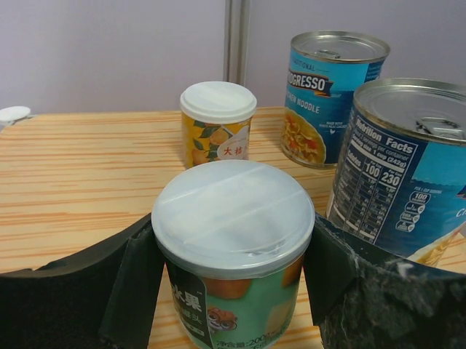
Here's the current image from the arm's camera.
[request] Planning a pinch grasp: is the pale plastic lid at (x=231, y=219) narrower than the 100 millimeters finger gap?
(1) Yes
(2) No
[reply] 1
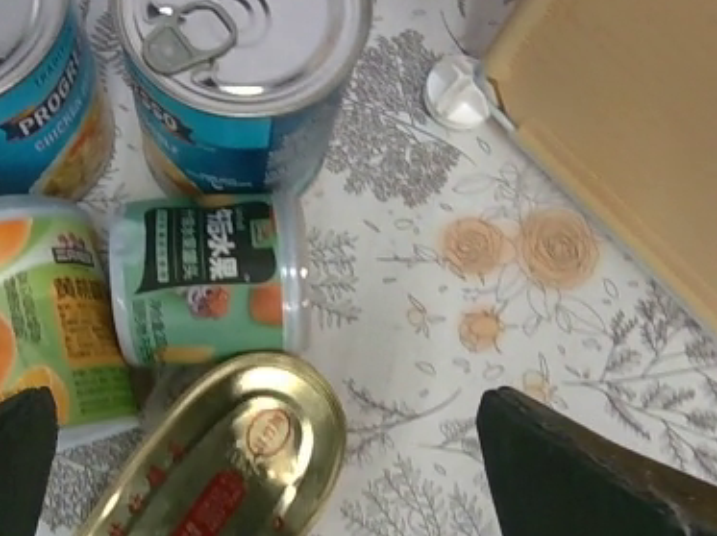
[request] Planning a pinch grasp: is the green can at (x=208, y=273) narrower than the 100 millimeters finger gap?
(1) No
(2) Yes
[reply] 2
